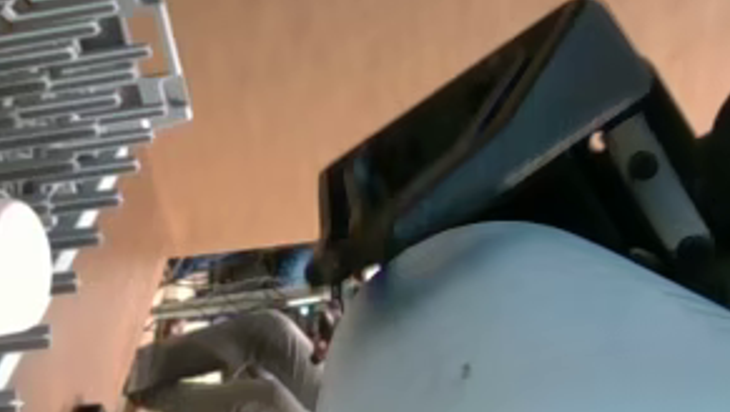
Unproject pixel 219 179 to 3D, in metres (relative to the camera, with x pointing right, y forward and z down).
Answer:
(-0.173, 0.959, -0.030)

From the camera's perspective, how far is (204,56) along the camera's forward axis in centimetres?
88.6

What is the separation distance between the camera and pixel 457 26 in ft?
2.854

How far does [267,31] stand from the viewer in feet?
2.859

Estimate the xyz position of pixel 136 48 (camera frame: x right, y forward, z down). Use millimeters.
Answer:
(-188, 667, -127)

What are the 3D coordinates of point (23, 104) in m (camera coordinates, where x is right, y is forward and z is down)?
(-0.239, 0.558, -0.071)

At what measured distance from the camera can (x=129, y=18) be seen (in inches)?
29.24

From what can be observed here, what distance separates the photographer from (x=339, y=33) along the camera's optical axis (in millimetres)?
873

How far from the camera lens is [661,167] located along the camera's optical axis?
0.177 m

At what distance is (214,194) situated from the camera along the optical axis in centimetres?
97.1

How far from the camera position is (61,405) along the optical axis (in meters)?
0.624

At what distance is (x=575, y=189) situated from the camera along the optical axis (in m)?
0.184
